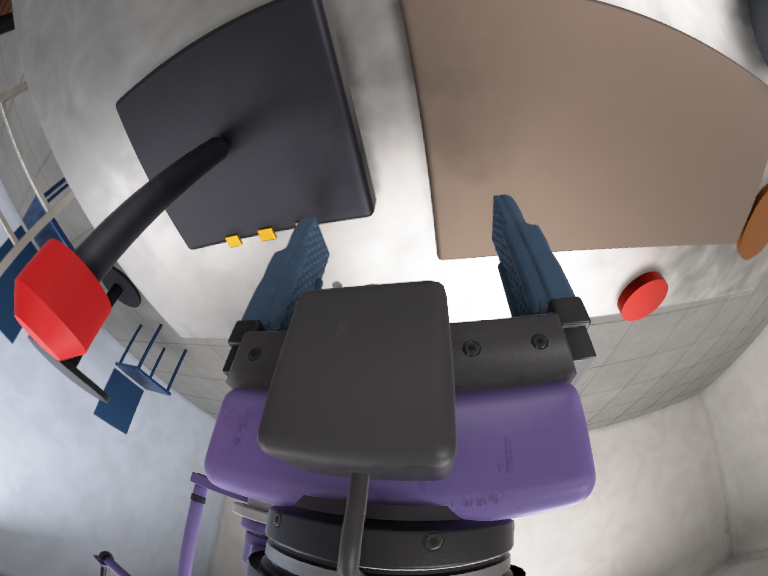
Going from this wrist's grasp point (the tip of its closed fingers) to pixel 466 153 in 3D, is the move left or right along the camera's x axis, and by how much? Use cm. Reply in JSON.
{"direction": "right", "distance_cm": 3.6}

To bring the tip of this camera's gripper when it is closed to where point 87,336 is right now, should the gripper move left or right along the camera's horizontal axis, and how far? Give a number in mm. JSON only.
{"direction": "left", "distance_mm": 102}

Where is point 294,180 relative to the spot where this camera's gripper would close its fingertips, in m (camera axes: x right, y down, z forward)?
(-0.064, -0.029, 0.002)

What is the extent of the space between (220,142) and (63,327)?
0.125 metres

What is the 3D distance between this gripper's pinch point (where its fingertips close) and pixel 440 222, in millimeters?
41

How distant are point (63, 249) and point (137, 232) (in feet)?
0.123

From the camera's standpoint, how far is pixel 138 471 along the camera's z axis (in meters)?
2.055

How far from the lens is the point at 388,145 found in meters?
0.159

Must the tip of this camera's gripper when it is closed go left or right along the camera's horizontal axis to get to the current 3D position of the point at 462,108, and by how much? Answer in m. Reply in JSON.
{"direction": "right", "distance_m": 0.030}

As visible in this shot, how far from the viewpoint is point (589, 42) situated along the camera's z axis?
8.7 cm

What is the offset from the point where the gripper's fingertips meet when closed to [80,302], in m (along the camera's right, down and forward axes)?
(-0.099, 0.038, -0.103)

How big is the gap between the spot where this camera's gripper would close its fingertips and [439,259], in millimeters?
63

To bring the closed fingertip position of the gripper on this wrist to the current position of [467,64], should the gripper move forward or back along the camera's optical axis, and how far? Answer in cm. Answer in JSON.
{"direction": "back", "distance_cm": 4.2}

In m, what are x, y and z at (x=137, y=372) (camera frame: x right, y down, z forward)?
(-1.804, 0.618, 1.517)

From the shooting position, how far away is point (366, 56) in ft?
0.397

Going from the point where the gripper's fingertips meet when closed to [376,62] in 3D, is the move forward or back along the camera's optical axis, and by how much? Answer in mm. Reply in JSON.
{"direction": "back", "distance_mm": 31}

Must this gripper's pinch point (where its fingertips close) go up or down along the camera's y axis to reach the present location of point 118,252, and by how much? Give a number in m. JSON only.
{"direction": "down", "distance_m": 0.021}

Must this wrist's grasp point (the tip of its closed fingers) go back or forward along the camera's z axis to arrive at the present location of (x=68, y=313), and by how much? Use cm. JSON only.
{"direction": "back", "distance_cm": 10.8}

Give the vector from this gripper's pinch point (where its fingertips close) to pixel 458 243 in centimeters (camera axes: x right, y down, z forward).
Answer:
(4.0, 0.3, 4.1)
